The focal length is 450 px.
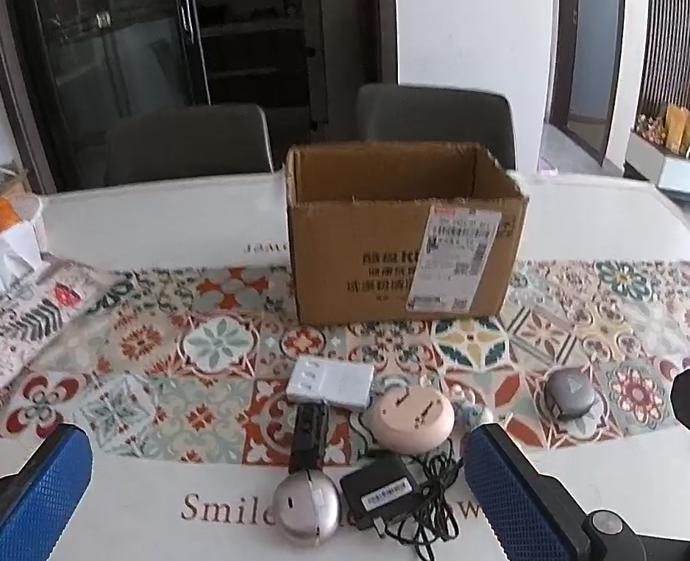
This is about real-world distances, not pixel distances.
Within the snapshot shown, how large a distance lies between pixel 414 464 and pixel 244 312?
26.9 cm

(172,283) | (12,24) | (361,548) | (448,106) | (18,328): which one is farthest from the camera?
(12,24)

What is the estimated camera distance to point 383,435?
1.178 feet

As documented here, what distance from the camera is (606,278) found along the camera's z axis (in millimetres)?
575

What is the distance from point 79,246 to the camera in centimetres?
64.8

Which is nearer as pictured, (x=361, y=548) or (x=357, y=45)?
(x=361, y=548)

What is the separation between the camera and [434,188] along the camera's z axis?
55.3 centimetres

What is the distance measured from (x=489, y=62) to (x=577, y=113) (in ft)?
8.747

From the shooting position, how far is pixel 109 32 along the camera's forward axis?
140.6 cm

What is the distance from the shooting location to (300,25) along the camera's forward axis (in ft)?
9.937

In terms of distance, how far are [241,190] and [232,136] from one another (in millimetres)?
146

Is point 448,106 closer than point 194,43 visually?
Yes

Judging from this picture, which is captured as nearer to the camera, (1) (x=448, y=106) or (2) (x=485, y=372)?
(2) (x=485, y=372)

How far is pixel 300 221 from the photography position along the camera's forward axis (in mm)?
416

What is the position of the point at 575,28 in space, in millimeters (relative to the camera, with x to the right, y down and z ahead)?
(2031, -2111, 3045)

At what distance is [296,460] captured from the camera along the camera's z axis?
0.348 m

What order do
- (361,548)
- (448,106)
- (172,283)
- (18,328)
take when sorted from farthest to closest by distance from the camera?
(448,106) → (172,283) → (18,328) → (361,548)

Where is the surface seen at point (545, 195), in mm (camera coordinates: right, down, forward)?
(376, -158, 774)

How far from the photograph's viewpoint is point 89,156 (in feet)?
5.679

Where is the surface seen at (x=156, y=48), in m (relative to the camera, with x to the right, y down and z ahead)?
(-0.695, -0.914, 1.477)

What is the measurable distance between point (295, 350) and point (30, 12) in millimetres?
1844

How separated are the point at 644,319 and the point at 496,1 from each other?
1334 mm

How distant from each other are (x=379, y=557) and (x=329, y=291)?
0.265 meters
